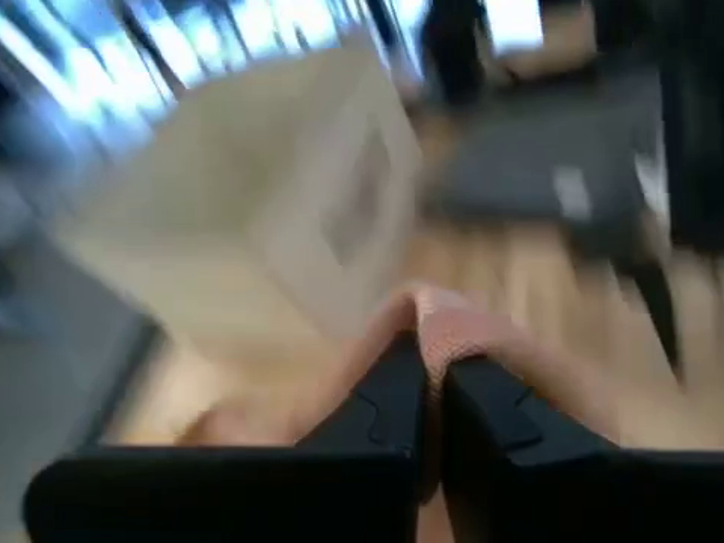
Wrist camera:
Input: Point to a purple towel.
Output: This photo doesn't show any purple towel.
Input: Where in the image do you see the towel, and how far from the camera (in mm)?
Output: (x=450, y=340), 92 millimeters
